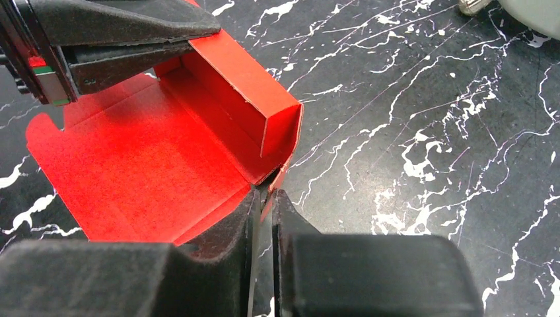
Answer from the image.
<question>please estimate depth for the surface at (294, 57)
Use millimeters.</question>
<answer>254 millimeters</answer>
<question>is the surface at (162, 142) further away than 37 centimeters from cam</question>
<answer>no</answer>
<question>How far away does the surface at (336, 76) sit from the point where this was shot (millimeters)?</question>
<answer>249 millimeters</answer>
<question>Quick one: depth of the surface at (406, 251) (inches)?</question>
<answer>1.3 inches</answer>
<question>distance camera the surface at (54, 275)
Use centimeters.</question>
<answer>3.1 centimeters</answer>
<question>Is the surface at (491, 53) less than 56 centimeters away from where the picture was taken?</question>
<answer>yes</answer>
